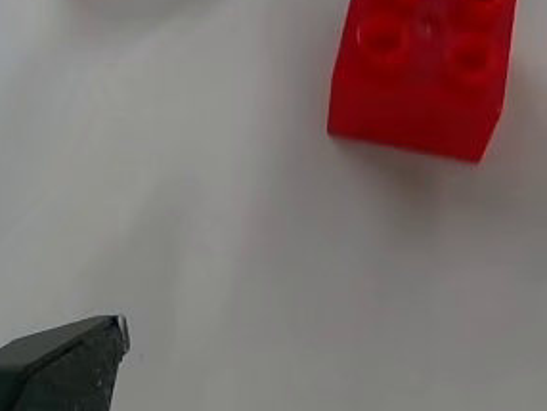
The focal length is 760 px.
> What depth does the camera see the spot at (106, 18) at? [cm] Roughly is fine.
18
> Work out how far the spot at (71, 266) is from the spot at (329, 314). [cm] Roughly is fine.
5
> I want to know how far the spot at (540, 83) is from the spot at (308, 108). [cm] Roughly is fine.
5
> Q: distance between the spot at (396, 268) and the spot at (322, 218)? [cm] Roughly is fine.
2
